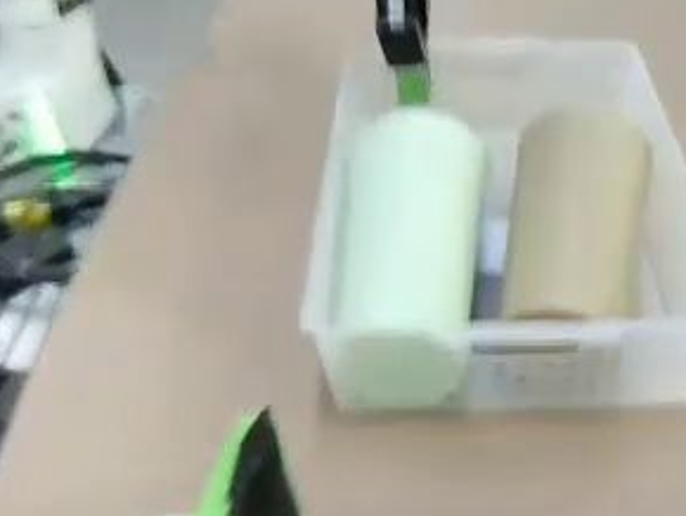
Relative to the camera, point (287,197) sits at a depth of 24.3 in.
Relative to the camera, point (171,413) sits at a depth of 18.0 in.
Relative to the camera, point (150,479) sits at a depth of 16.6 in.
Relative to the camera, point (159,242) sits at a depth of 23.0 in.
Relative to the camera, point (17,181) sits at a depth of 34.5 in.
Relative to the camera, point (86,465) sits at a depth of 16.9 in.
